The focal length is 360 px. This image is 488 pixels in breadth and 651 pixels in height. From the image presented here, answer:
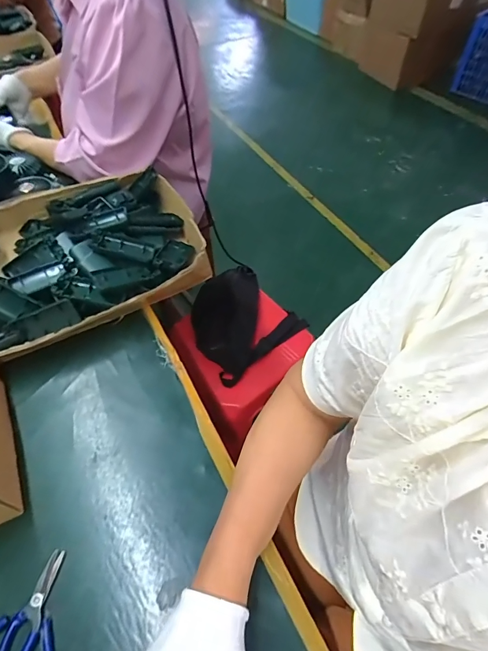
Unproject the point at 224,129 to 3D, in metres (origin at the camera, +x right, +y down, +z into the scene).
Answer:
(-0.110, -1.117, 2.073)

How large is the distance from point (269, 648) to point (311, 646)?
0.037 meters

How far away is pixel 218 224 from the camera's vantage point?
74.63 inches

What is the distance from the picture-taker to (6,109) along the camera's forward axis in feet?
2.668

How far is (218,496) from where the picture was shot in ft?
1.280

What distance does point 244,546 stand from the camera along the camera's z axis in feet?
1.052

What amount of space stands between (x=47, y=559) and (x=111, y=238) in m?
0.414

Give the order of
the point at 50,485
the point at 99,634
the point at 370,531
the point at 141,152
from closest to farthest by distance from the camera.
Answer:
the point at 370,531 < the point at 99,634 < the point at 50,485 < the point at 141,152

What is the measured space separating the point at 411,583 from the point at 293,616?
136 millimetres

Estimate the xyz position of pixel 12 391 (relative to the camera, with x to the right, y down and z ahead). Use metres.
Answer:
(-0.292, 0.083, 0.459)

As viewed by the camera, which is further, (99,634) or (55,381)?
(55,381)

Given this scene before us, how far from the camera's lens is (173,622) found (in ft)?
0.913

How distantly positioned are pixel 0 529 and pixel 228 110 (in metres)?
2.698

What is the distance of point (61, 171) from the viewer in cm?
74.3

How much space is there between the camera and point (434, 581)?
0.797ft

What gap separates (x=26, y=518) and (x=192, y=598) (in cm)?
20.5

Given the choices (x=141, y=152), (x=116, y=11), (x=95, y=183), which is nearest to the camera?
(x=116, y=11)

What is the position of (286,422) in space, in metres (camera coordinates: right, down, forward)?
(0.046, 0.105, 0.394)

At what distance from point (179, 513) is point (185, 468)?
46 millimetres

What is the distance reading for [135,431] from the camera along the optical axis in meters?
0.431

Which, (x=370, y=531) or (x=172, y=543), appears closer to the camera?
(x=370, y=531)

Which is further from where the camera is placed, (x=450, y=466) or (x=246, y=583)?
(x=246, y=583)

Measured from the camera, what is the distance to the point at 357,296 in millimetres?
1921
